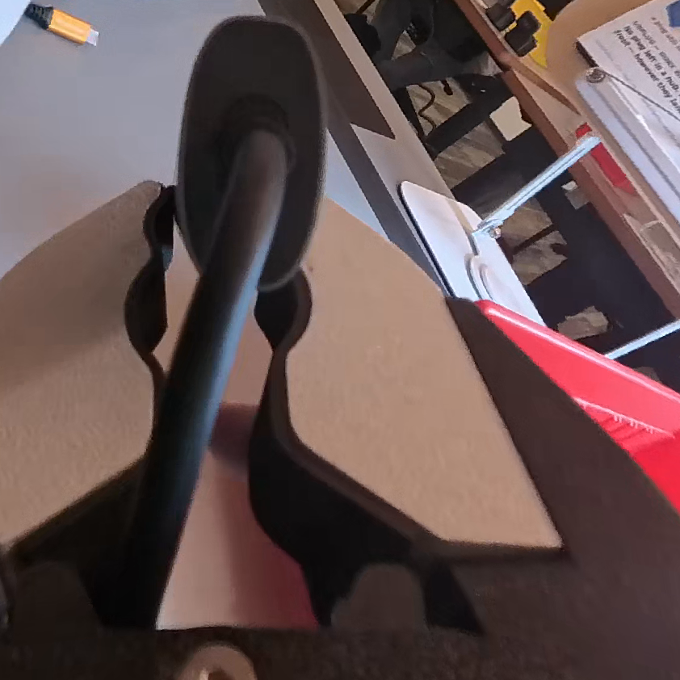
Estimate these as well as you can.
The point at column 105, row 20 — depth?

From the lens, the point at column 105, row 20 is about 32.9cm away.

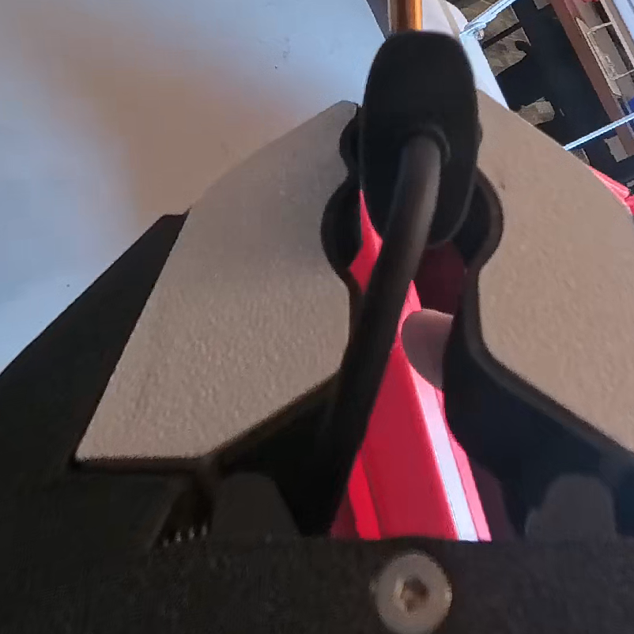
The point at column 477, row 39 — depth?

From the lens, the point at column 477, row 39 is about 55.0cm away.

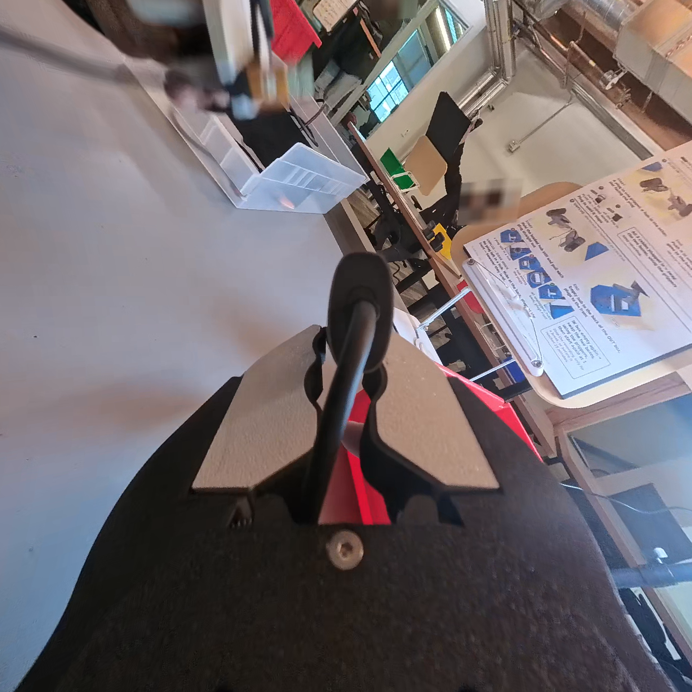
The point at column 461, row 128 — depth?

From the lens, the point at column 461, row 128 is about 170.0cm away.

